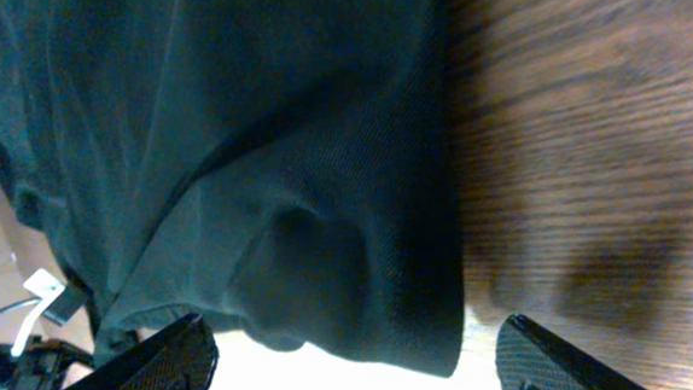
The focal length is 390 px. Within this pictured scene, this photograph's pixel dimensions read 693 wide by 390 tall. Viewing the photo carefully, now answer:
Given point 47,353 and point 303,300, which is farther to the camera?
point 47,353

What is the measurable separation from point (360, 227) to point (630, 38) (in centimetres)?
7.3

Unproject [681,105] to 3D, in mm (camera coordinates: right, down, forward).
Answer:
(62, -16, 70)

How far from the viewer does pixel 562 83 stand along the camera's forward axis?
0.082 meters

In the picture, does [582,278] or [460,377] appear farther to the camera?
[460,377]

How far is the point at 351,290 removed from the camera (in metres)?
0.113

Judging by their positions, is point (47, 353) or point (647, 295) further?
point (47, 353)

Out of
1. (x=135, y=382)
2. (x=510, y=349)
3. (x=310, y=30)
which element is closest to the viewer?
(x=135, y=382)

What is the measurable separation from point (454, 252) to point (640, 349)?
4.6cm

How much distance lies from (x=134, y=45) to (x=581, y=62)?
20.3 cm

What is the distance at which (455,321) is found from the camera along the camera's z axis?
103 mm

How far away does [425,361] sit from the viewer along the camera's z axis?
0.104m

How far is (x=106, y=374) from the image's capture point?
6.4 centimetres

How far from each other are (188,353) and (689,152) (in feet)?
0.354

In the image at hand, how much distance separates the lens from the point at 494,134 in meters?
0.095

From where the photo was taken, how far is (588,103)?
0.080m

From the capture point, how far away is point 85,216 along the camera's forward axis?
0.330m

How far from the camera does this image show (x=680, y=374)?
0.270ft

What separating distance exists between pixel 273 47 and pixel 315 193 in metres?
0.048

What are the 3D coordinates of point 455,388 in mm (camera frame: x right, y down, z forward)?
(35, 62, 125)

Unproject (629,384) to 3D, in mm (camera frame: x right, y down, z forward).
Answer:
(44, 30, 60)

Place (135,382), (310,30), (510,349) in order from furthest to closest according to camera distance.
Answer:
(310,30) → (510,349) → (135,382)
